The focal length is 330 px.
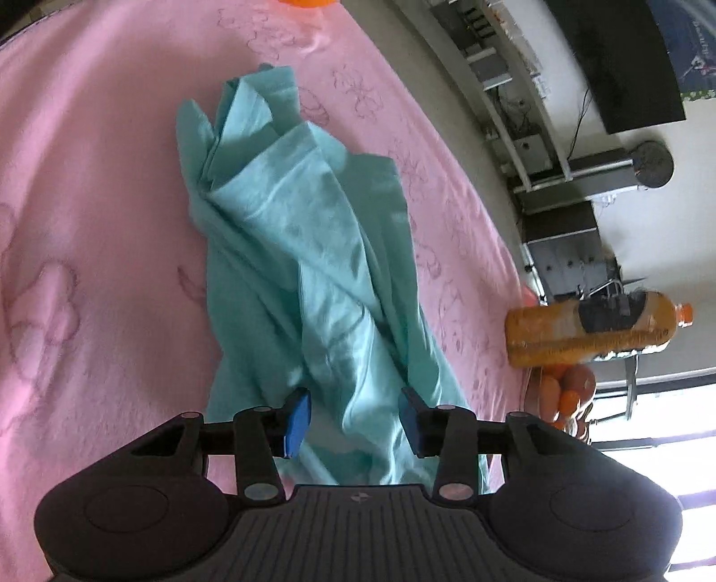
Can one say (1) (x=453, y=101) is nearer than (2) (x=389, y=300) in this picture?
No

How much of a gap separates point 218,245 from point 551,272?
2433 mm

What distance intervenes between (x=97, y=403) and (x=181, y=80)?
0.571 ft

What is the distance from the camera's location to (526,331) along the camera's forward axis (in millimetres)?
422

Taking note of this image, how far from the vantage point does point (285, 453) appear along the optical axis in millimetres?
97

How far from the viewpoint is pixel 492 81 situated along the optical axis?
4.803 feet

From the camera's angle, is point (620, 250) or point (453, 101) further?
point (620, 250)

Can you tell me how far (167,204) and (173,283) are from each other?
0.039 metres

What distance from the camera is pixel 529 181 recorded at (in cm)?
184.5

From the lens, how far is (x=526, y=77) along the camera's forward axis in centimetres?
136.8

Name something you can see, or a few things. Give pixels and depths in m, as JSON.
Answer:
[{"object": "pink blanket", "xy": [90, 223], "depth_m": 0.103}]

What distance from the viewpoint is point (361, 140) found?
0.830 feet

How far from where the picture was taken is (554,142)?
1584mm

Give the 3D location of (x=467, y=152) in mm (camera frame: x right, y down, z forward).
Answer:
(579, -888, 1599)

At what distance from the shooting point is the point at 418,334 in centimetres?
21.1

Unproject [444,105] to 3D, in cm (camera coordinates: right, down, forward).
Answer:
(44.2, -112.0, 148.5)

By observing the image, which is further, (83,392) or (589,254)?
(589,254)

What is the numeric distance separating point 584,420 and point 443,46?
2.063 m
